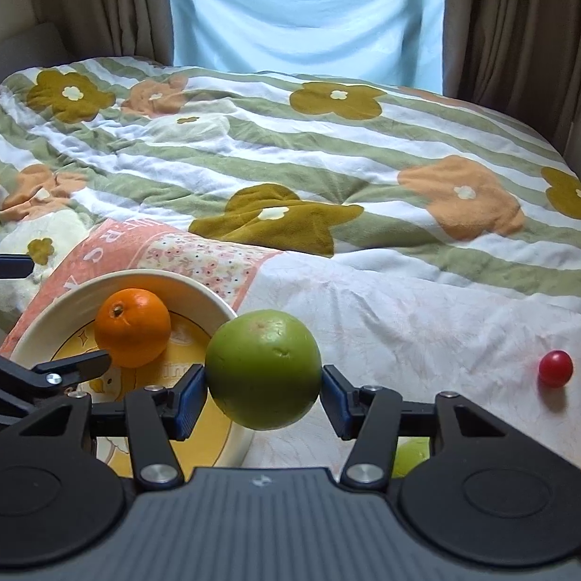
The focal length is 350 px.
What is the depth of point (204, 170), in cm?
72.6
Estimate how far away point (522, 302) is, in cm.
27.2
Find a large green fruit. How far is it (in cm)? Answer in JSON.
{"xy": [263, 369], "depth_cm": 11.9}
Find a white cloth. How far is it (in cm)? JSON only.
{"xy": [420, 319], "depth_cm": 25.6}
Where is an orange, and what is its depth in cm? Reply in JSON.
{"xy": [132, 326], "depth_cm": 22.1}
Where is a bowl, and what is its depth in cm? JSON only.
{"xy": [41, 319], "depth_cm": 24.4}
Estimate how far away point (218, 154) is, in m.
0.763
